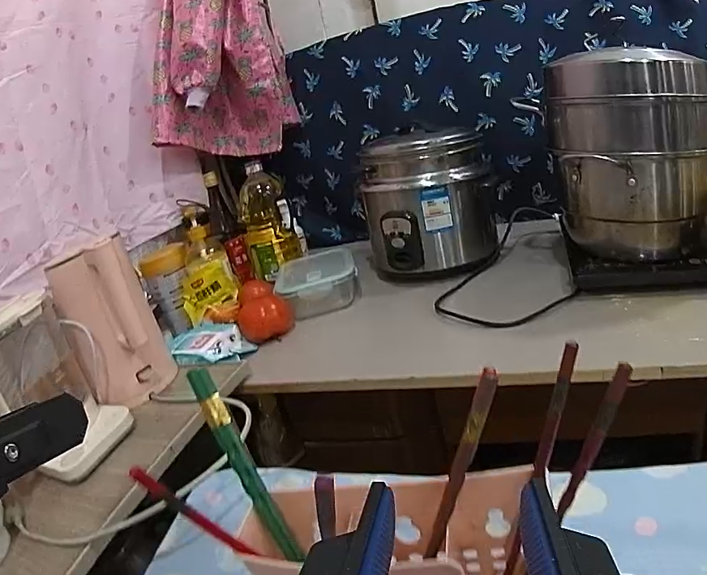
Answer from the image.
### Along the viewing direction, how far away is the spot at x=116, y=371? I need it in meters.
0.669 meters

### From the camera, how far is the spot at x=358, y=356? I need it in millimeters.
710 millimeters

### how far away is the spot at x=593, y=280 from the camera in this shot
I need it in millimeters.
692 millimeters

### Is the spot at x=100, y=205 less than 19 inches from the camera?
no

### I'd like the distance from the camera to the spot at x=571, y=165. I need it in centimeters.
69.5 centimeters

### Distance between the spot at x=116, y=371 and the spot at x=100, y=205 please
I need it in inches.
17.9 inches

